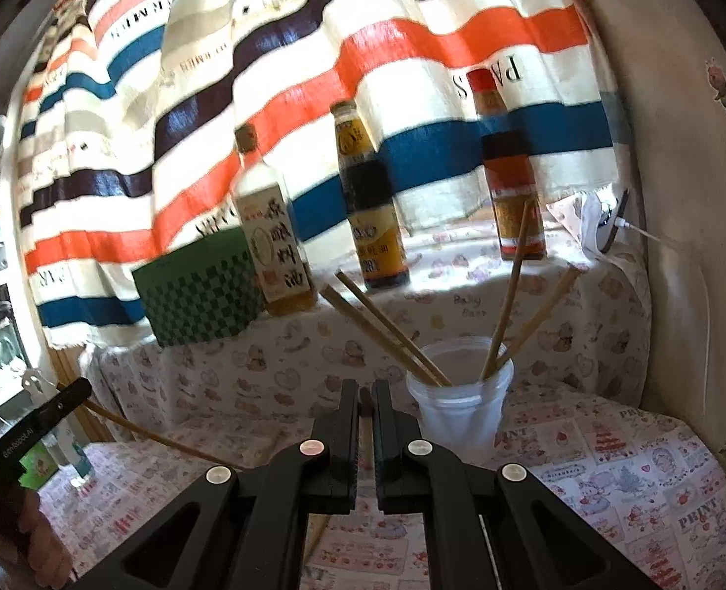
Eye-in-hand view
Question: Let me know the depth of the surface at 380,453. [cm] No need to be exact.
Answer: 7 centimeters.

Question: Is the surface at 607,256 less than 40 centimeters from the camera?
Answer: Yes.

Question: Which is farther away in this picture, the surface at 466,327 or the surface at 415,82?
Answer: The surface at 466,327.

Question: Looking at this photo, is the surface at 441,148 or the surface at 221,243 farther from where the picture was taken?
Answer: The surface at 221,243.

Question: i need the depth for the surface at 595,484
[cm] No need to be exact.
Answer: 16 centimeters.

